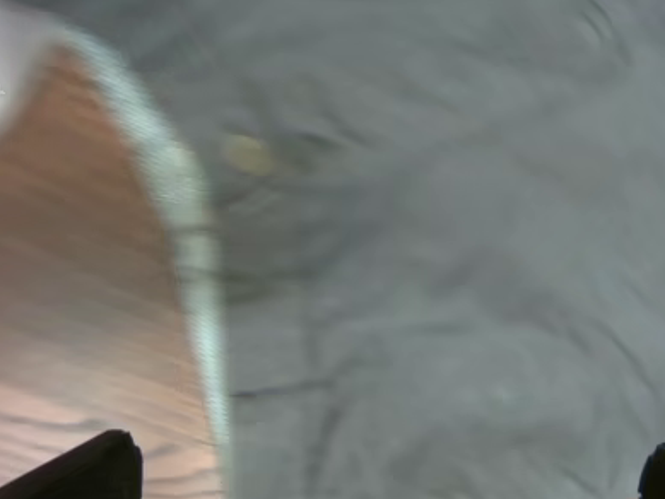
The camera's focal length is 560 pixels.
Prompt: Is the gripper more to the left than the grey cloth at [582, 216] is?
Response: Yes.

Prompt: Give the depth of the grey cloth at [582, 216] relative to the camera. Give it in inches.
Response: 11.9 inches.

